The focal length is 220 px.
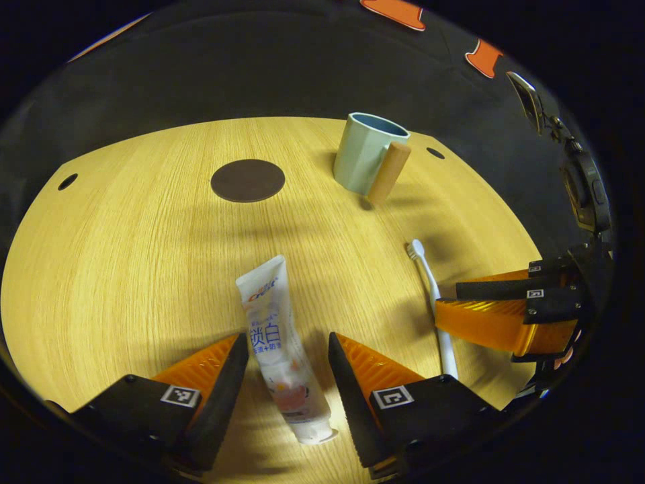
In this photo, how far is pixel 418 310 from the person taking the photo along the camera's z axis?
20.5cm

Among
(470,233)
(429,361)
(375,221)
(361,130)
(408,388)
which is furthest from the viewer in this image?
(470,233)

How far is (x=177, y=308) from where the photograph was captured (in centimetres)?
15.0

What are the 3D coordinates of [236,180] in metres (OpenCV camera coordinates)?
(-0.111, -0.094, 0.258)

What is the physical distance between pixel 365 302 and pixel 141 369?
225mm

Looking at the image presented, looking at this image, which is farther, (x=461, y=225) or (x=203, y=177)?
(x=461, y=225)

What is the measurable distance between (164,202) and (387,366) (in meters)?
0.30

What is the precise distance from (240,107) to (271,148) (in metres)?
0.19

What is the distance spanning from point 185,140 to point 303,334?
0.42m

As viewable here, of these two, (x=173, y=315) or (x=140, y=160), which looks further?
(x=140, y=160)

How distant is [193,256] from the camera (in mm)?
185

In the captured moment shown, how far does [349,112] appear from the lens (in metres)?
0.46

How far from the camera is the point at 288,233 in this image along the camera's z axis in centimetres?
22.7

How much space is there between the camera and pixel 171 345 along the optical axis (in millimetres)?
129

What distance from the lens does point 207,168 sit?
0.27 meters

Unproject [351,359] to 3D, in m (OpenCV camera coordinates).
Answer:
(0.021, 0.081, 0.114)

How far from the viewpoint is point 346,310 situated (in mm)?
189
